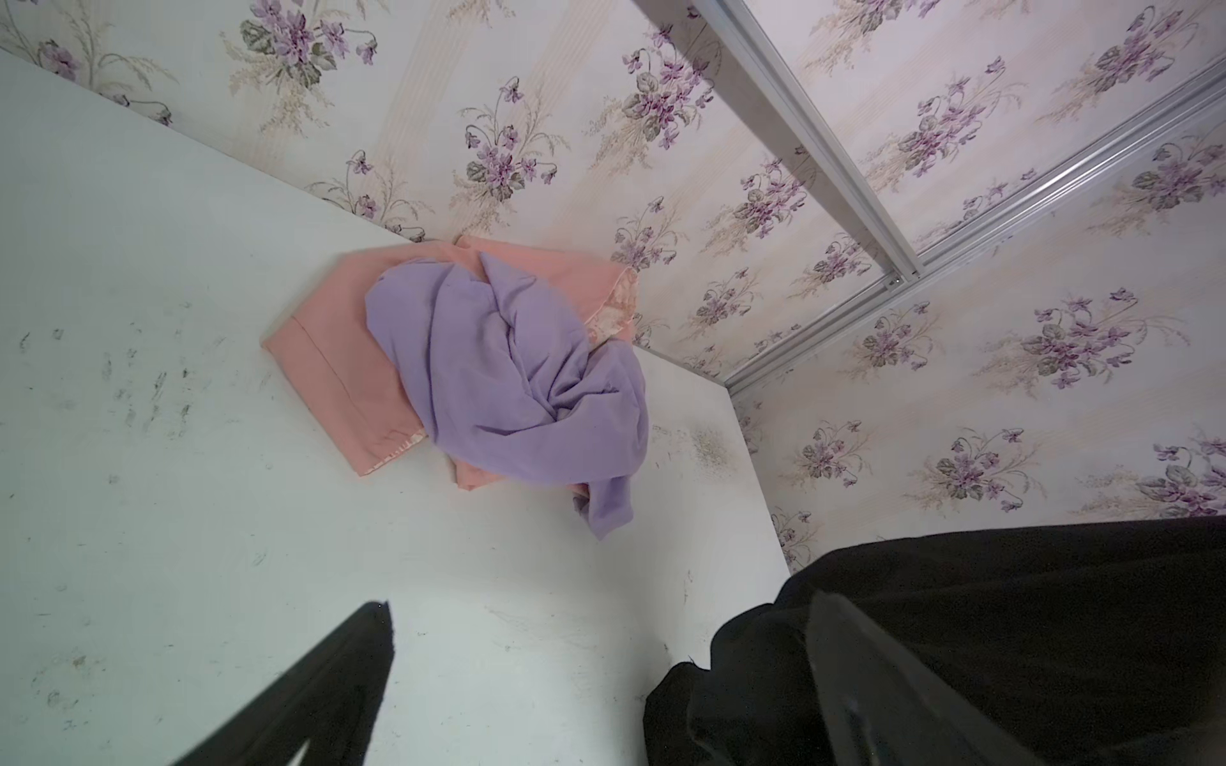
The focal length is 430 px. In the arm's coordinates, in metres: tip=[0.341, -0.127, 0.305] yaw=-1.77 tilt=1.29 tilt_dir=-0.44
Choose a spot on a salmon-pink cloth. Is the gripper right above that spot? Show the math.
Salmon-pink cloth: at (338, 368)
Going straight down, the gripper lands at: (293, 740)
Gap right in the image: about -0.069 m (measured parallel to the ground, though from here the point appears right of the landing spot)
Gap up in the image: about 0.229 m
Image right, in the arm's axes = (cos(yaw), sin(yaw)) = (cos(-1.77), sin(-1.77)) = (-0.198, -0.980)
Image up, in the arm's axes = (-sin(yaw), cos(yaw)) = (0.980, -0.198)
Move = gap right * image right + gap up * image up = -0.069 * (-0.198, -0.980) + 0.229 * (0.980, -0.198) = (0.238, 0.022) m
Goal = tip + move = (0.341, -0.127) + (0.238, 0.022) = (0.579, -0.105) m
Length of the move = sqrt(0.238^2 + 0.022^2) = 0.239 m
Lined up (within 0.02 m)? 0.239 >= 0.02, so no
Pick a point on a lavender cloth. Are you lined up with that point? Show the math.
Lavender cloth: at (530, 408)
Going straight down, the gripper lands at: (293, 740)
Gap right in the image: about 0.082 m
Gap up in the image: about 0.224 m
Image right, in the arm's axes = (cos(yaw), sin(yaw)) = (cos(-1.77), sin(-1.77)) = (-0.198, -0.980)
Image up, in the arm's axes = (-sin(yaw), cos(yaw)) = (0.980, -0.198)
Move = gap right * image right + gap up * image up = 0.082 * (-0.198, -0.980) + 0.224 * (0.980, -0.198) = (0.203, -0.125) m
Goal = tip + move = (0.341, -0.127) + (0.203, -0.125) = (0.544, -0.252) m
Length of the move = sqrt(0.203^2 + (-0.125)^2) = 0.238 m
Lined up (within 0.02 m)? 0.238 >= 0.02, so no
